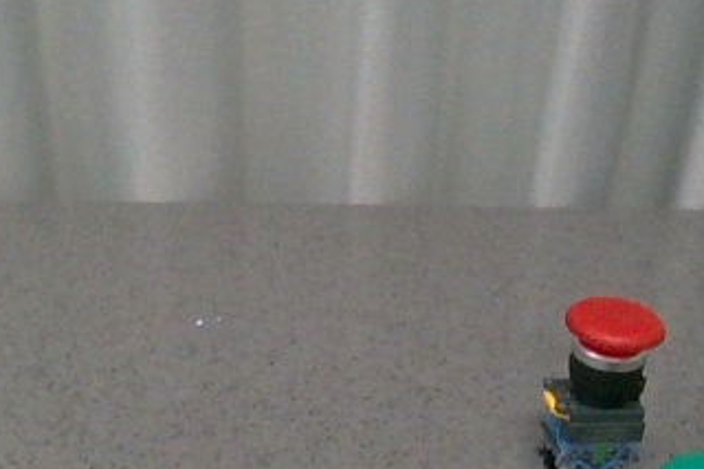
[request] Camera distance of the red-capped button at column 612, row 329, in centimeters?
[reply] 34 centimeters
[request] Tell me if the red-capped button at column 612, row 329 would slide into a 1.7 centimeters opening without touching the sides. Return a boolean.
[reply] false
